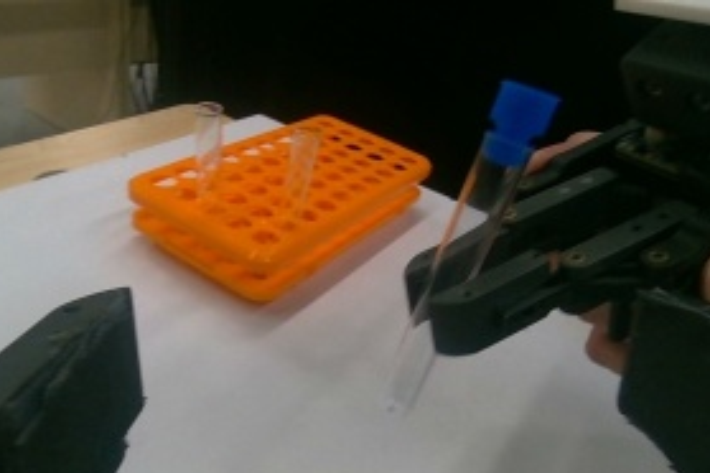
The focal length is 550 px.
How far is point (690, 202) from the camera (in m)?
0.18
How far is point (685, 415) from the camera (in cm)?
8.1
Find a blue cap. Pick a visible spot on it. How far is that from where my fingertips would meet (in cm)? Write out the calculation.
Where the fingertips would meet: pixel (371, 315), depth ≈ 11.2 cm
Blue cap: pixel (522, 108), depth ≈ 14.8 cm
Forward = object depth - fingertip depth = 14.8 - 11.2 = 3.6 cm
Right of the fingertips ≈ 4.4 cm
Down from the fingertips ≈ -5.5 cm
Distance = sqrt(forward^2 + right^2 + down^2) = sqrt(3.6^2 + 4.4^2 + (-5.5)^2) = 7.9 cm
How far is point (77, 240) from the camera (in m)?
0.39
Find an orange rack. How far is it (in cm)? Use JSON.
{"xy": [258, 235], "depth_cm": 34.7}
